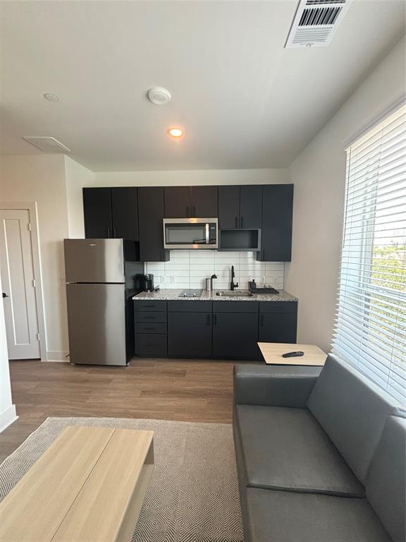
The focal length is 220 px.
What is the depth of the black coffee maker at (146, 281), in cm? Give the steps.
Edges: (146, 274), (146, 291)
Real size across the view ≈ 28.0 cm
Size in pixels = 291 - 274 = 17 px
Depth = focal length · real size / size in pixels = 220 · 28.0 / 17 = 362.4 cm
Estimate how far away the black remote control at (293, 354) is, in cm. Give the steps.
Edges: (282, 355), (304, 353)
Real size across the view ≈ 19.3 cm
Size in pixels = √((304 - 282)² + (355 - 353)²) = 22 px
Depth = focal length · real size / size in pixels = 220 · 19.3 / 22 = 193.0 cm
